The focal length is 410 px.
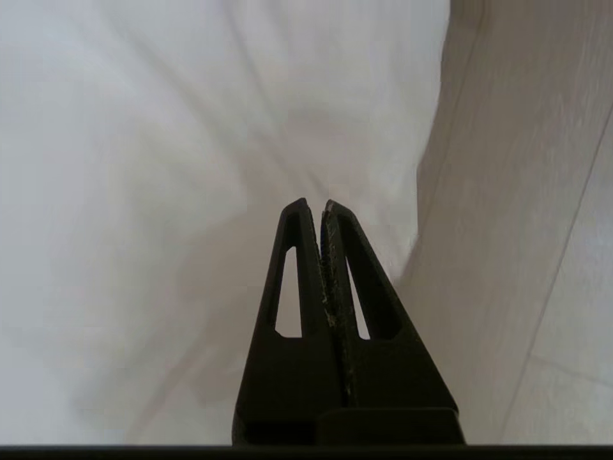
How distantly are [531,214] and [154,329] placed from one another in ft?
1.98

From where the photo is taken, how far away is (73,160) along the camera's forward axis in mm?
179

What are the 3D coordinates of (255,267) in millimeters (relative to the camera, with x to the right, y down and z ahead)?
(-26, 19, 202)

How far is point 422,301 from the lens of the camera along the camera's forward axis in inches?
27.78

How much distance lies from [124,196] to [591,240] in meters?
0.66

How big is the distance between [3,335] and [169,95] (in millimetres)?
136

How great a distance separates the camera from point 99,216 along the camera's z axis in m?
0.18

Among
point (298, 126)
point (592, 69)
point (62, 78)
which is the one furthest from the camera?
point (592, 69)

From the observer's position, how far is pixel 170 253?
0.620 ft

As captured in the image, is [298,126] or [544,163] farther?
[544,163]

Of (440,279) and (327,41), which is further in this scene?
(440,279)

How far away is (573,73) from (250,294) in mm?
621

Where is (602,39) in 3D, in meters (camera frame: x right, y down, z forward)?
(0.411, -0.265, 0.586)

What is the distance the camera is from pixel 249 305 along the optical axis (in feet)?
0.67

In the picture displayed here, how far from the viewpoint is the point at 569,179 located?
610 mm

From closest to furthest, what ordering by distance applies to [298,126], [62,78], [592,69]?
[62,78] < [298,126] < [592,69]

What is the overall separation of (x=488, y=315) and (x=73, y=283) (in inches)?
24.83

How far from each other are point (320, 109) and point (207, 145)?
64mm

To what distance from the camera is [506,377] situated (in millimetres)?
656

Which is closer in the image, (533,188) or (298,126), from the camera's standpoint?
(298,126)

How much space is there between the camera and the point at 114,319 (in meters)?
0.18

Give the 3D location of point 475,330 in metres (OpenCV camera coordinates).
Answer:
(0.272, 0.163, 0.672)

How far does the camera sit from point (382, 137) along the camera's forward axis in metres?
0.24
